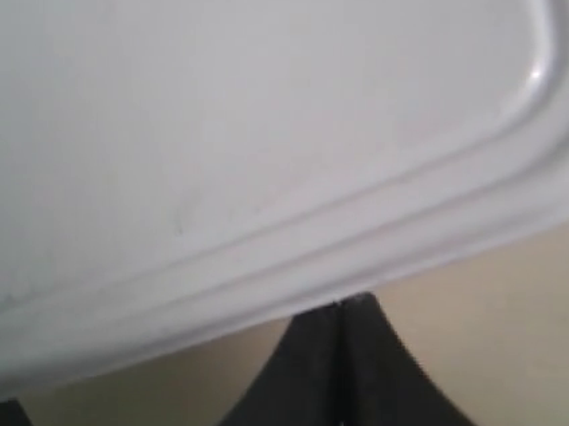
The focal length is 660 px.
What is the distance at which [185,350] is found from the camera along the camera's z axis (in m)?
0.20

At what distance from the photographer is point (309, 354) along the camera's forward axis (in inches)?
3.74

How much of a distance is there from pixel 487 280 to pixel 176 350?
9.7 cm

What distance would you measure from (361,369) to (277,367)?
0.01 m

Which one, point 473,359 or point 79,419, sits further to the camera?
point 79,419

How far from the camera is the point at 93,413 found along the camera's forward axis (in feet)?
0.73

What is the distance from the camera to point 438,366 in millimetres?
164

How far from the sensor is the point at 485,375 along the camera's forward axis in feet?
0.52

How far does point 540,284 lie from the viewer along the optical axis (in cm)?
15.3

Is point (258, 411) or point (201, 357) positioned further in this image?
point (201, 357)

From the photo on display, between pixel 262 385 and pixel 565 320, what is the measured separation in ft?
0.30

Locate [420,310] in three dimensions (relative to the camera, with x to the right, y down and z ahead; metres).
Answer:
(0.034, 0.025, 0.168)

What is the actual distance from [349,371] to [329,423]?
0.42 inches

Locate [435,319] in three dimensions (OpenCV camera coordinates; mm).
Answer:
(38, 27, 165)

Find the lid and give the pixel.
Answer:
(239, 64)

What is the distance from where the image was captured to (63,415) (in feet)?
0.75

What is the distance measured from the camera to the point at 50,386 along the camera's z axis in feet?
0.76

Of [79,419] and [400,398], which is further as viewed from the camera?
[79,419]
